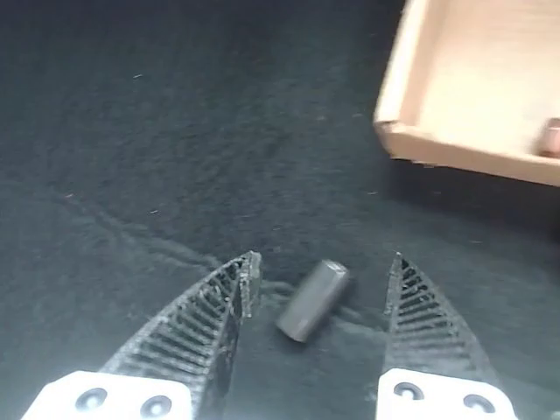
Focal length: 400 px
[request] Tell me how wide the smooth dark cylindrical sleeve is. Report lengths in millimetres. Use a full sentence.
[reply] A gripper closing on the smooth dark cylindrical sleeve needs an opening of about 16 millimetres.
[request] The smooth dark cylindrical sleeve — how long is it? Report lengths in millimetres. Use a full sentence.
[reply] Along its longest axis, the smooth dark cylindrical sleeve measures 42 millimetres.
